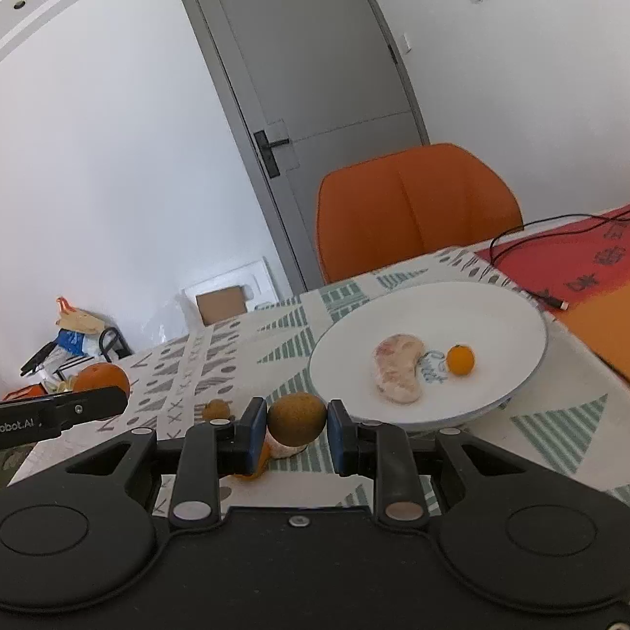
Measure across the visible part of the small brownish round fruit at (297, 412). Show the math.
True span ~ 2.0 cm
Edge pixels: (297, 392), (297, 447)
Apparent span = 447 - 392 = 55 px
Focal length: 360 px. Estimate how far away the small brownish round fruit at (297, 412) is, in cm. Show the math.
Distance from the camera = focal length * true span / apparent span = 360 * 2.0 / 55 = 13.1 cm
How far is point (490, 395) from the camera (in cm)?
23.0
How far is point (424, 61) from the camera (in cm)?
118.1
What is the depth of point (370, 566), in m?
0.044
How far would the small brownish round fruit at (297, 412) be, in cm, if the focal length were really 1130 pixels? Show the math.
Distance from the camera = focal length * true span / apparent span = 1130 * 2.0 / 55 = 41.1 cm
